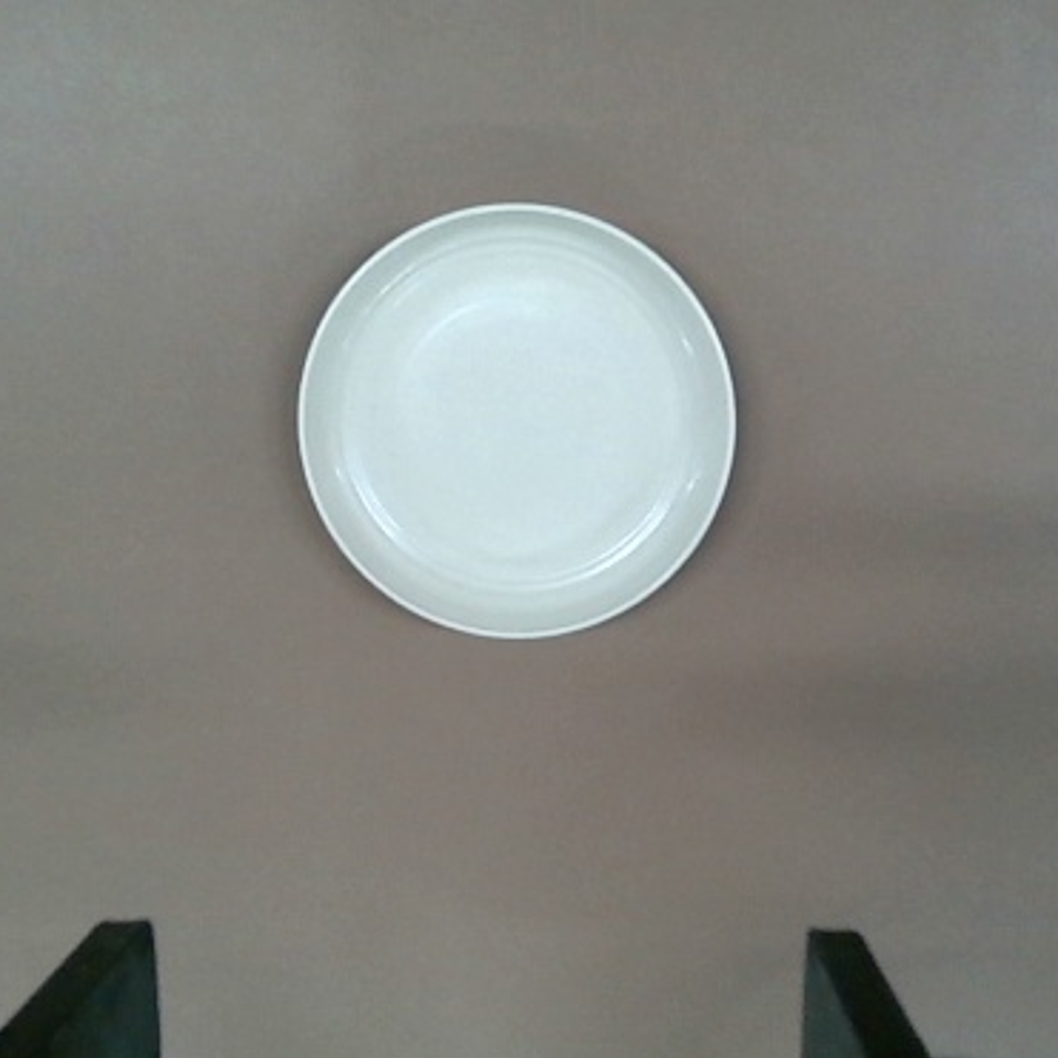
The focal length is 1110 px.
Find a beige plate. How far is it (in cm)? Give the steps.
Position in the image: (517, 420)
Endpoints: (298, 420), (737, 420)
Span in pixels = 737 - 298 = 439 px
True span ≈ 20.0 cm
Depth = focal length * true span / span in pixels = 1110 * 20.0 / 439 = 50.6 cm
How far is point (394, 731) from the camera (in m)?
0.565
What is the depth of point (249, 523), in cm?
53.6
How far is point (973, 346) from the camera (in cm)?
51.8
